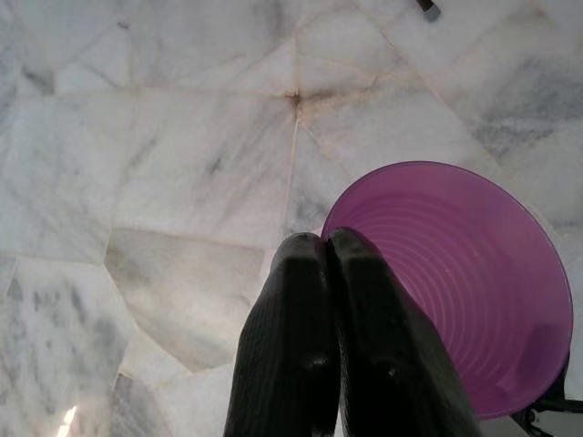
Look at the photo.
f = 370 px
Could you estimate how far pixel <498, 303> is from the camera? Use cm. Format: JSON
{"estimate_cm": 12.9}
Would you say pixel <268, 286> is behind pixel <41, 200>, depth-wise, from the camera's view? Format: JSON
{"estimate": false}
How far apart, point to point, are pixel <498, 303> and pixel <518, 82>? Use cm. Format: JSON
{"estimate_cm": 74.6}
